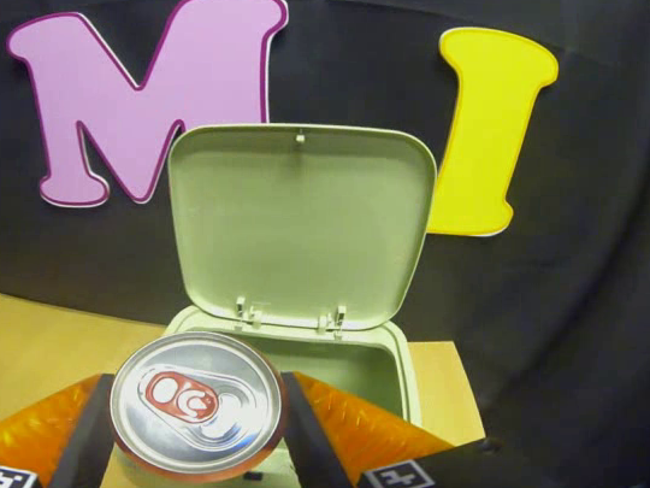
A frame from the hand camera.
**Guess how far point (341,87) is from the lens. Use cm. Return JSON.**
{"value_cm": 38.6}

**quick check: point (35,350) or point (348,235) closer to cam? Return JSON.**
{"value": "point (348,235)"}

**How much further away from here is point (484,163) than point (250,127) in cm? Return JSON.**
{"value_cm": 20.7}

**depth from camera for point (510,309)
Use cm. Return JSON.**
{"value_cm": 61.8}

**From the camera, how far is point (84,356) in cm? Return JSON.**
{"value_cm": 54.2}

